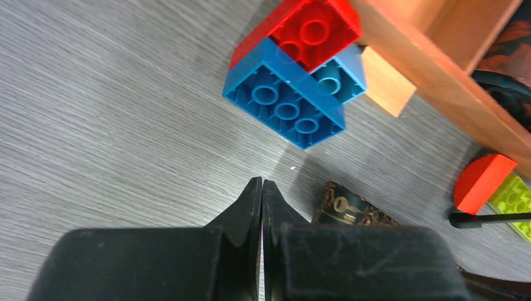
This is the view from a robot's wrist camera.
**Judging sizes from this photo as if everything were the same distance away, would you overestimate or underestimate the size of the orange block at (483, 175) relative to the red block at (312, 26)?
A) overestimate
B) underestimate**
B) underestimate

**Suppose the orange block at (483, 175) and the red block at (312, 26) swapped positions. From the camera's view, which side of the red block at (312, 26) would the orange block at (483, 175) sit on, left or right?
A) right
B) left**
B) left

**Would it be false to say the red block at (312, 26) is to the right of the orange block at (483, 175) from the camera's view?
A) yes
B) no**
A) yes

